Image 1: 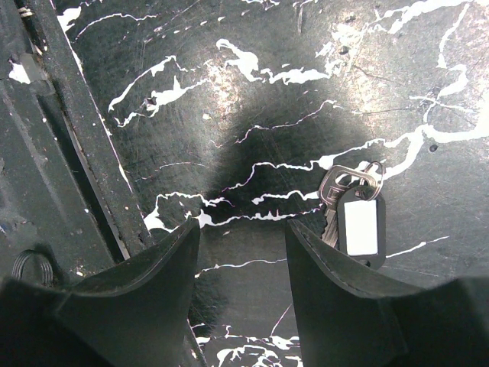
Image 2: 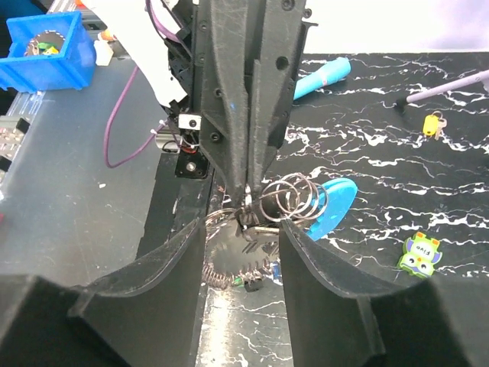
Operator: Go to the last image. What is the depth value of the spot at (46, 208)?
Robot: 64.6 cm from the camera.
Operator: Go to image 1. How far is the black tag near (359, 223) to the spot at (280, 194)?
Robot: roughly 4.0 cm
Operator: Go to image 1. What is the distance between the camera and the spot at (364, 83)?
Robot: That's 12.5 cm.
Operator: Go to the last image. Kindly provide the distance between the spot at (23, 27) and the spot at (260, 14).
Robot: Close to 90.6 cm.
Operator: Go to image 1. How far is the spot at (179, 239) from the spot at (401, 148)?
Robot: Around 10.2 cm, point to point.
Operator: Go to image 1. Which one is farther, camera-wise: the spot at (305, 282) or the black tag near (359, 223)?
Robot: The black tag near (359, 223).
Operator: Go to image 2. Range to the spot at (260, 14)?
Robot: 16.3 cm.
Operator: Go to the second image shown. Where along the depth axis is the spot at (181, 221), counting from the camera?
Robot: Estimated at 58.9 cm.
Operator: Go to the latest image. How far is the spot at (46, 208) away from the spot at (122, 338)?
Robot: It's about 71.7 cm.
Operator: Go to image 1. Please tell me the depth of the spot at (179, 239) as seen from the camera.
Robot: Looks like 11.3 cm.
